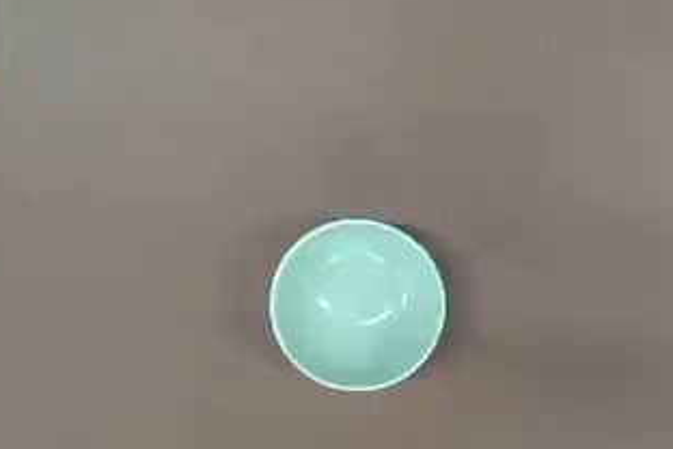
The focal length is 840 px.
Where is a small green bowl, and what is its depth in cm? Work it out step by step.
Position in the image: (356, 294)
Opposite edges: (270, 304), (445, 304)
Size in the image = 445 - 270 = 175 px
Physical size ≈ 12.7 cm
Depth = focal length · physical size / size in the image = 840 · 12.7 / 175 = 61.0 cm
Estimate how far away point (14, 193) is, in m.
0.620
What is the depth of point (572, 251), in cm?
62.3
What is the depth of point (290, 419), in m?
0.643
